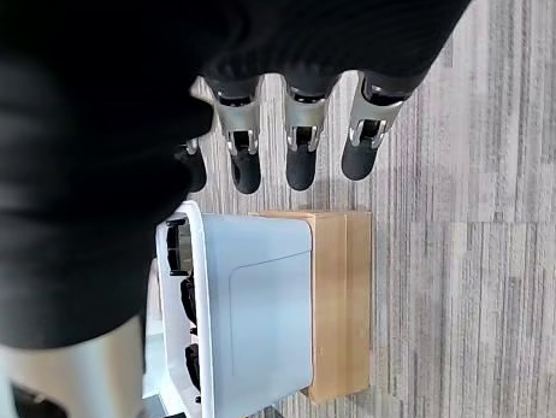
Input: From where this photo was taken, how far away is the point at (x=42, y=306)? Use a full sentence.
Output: The camera is separated from the point at (x=42, y=306) by 54 millimeters.
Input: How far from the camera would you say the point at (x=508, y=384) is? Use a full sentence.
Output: The point at (x=508, y=384) is at a depth of 615 millimeters.
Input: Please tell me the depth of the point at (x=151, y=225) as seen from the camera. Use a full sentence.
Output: Measured from the camera, the point at (x=151, y=225) is 61 millimeters away.
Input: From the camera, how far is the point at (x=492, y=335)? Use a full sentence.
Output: As far as I can tell, the point at (x=492, y=335) is 633 millimeters from the camera.
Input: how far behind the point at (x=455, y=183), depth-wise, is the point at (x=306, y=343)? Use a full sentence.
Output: The distance from the camera to the point at (x=306, y=343) exceeds that to the point at (x=455, y=183) by 136 millimeters.
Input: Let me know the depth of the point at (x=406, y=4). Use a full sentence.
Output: The point at (x=406, y=4) lies at roughly 67 millimeters from the camera.
